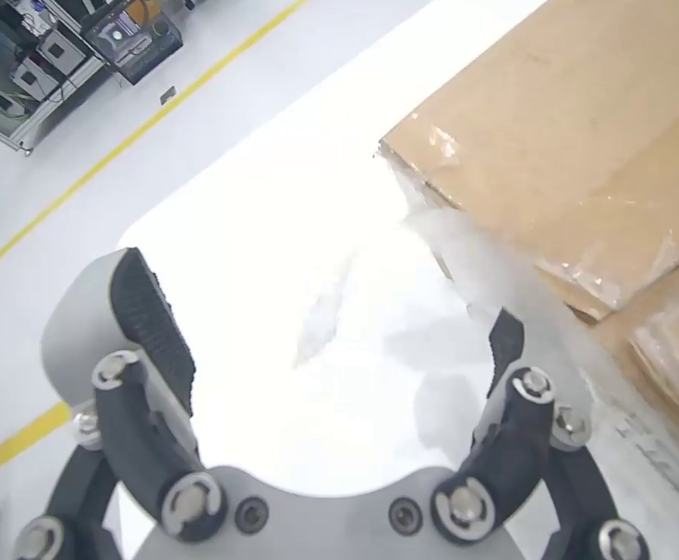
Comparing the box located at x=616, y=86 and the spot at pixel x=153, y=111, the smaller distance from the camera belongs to the box located at x=616, y=86.
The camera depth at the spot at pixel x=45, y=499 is 121.2cm.
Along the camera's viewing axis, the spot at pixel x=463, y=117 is 15.2cm out.
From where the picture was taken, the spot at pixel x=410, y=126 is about 16.2cm away.
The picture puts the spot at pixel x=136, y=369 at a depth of 8.1cm.
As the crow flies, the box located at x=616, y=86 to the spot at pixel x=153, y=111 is 248.2cm.
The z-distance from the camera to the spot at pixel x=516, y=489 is 6.8cm.
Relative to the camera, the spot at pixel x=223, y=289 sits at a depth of 40.5cm.
